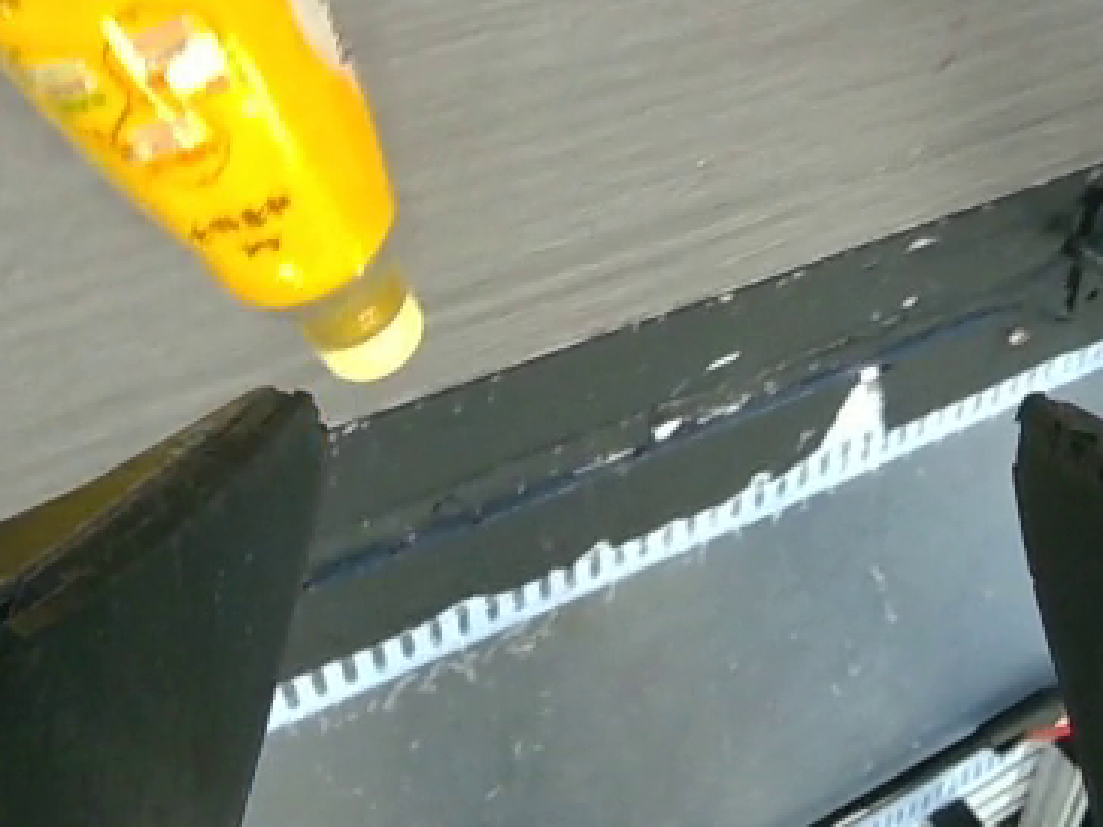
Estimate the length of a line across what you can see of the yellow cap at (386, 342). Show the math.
Actual span ≈ 2.6 cm
Endpoints: (338, 374), (422, 320)
Apparent span = sqrt((422 - 338)^2 + (374 - 320)^2) = 100 px
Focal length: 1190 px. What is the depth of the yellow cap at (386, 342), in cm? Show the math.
Depth = focal length * actual span / apparent span = 1190 * 2.6 / 100 = 30.9 cm
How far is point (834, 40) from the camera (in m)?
0.39
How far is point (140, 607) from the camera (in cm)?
9.9
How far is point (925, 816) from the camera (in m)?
0.78
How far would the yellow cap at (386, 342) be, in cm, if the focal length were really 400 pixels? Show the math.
Depth = focal length * actual span / apparent span = 400 * 2.6 / 100 = 10.4 cm
